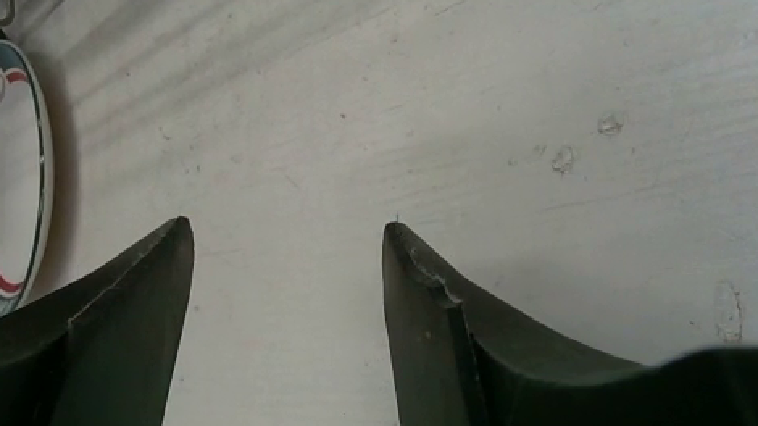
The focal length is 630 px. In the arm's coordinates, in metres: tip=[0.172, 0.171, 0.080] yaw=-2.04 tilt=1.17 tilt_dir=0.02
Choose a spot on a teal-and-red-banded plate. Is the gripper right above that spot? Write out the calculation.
Teal-and-red-banded plate: pixel (2, 175)
Spot straight below the gripper: (457, 232)
Offset right in the image: about -0.405 m
Offset up in the image: about 0.030 m
Image right, in the arm's axes = (cos(yaw), sin(yaw)) = (cos(-2.04), sin(-2.04)) = (-0.452, -0.892)
Image up, in the arm's axes = (-sin(yaw), cos(yaw)) = (0.892, -0.452)
Move = offset right * image right + offset up * image up = -0.405 * (-0.452, -0.892) + 0.030 * (0.892, -0.452) = (0.210, 0.348) m
Goal = tip + move = (0.172, 0.171) + (0.210, 0.348) = (0.382, 0.519) m
Distance to move = sqrt(0.210^2 + 0.348^2) = 0.406 m
Lined up (within 0.02 m)? 0.406 >= 0.02, so no
